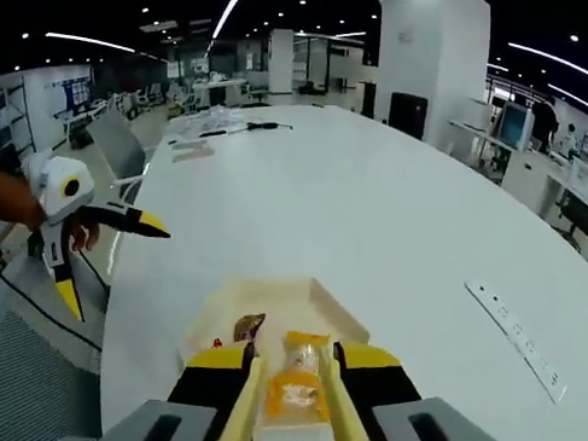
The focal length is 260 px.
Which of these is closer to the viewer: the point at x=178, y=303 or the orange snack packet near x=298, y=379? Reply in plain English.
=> When the point at x=178, y=303 and the orange snack packet near x=298, y=379 are compared by distance to the camera, the closer is the orange snack packet near x=298, y=379.
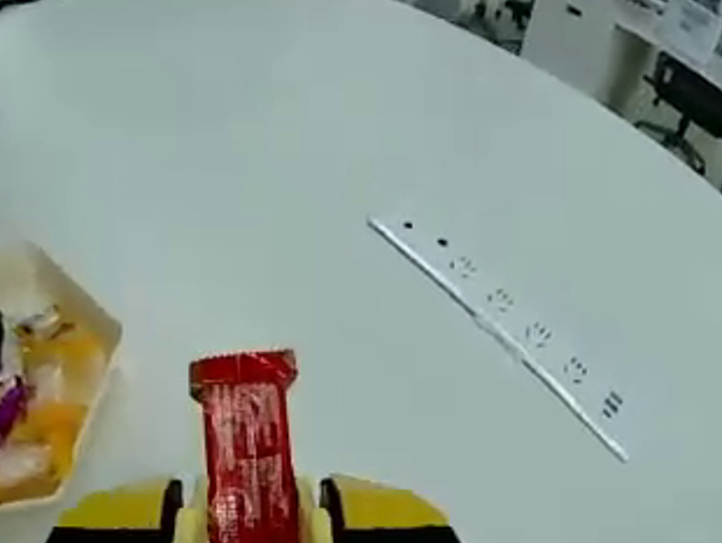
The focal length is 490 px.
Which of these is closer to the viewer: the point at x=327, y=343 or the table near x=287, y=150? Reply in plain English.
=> When the point at x=327, y=343 and the table near x=287, y=150 are compared by distance to the camera, the closer is the point at x=327, y=343.
